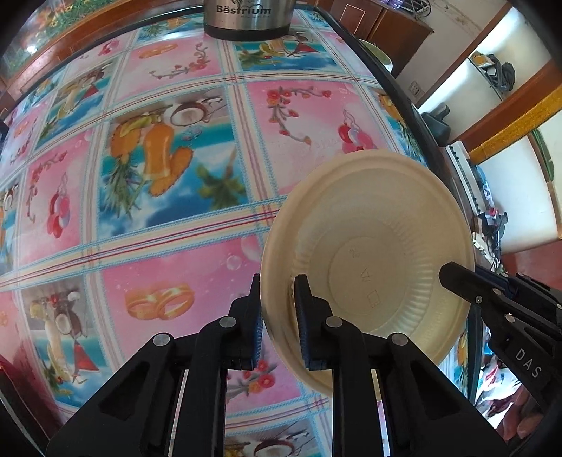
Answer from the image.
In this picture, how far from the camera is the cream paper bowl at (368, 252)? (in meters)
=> 0.144 meters
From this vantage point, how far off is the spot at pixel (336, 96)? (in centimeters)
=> 18.9 centimeters
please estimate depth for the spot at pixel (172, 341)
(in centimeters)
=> 6.5 centimeters
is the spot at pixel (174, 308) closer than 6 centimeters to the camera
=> no
